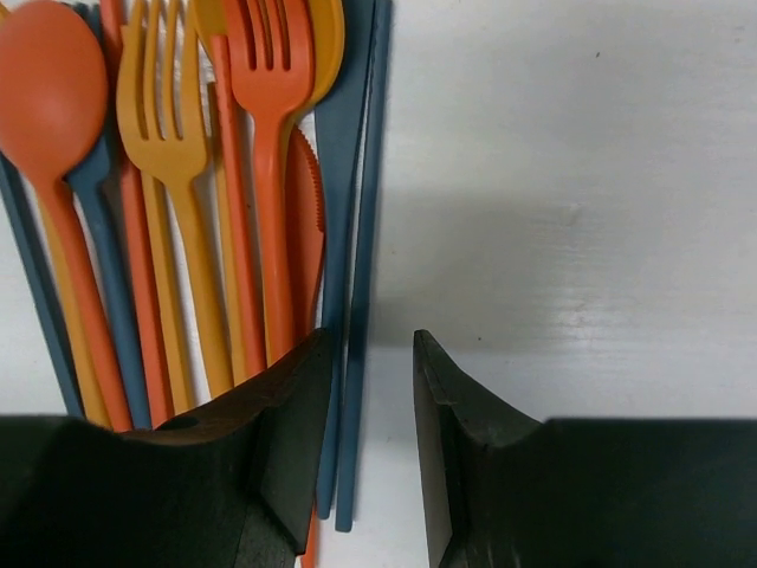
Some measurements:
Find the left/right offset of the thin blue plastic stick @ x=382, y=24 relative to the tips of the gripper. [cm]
right: 0.4 cm
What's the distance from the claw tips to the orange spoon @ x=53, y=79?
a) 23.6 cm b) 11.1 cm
b
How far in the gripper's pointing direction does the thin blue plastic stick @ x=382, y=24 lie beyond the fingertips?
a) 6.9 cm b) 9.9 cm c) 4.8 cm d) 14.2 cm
c
